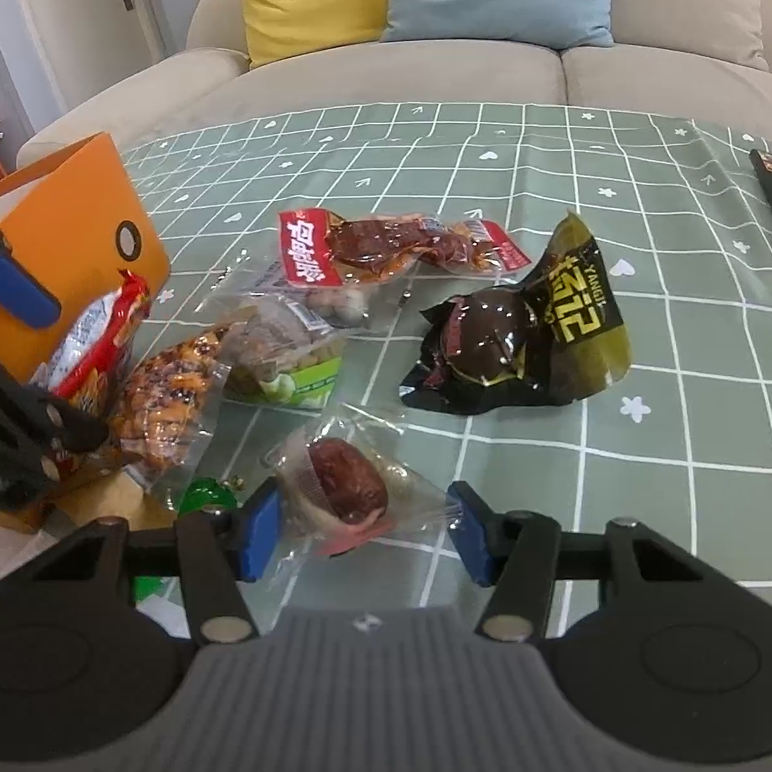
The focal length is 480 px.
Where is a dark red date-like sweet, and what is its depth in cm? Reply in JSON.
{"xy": [352, 485], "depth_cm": 13.0}
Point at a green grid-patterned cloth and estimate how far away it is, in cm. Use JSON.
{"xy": [743, 433], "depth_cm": 15.6}
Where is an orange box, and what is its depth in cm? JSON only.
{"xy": [78, 228], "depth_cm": 22.3}
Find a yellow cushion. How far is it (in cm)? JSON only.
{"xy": [306, 0], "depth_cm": 78.9}
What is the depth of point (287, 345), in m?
0.188
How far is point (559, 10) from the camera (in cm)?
58.5
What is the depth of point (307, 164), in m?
0.406
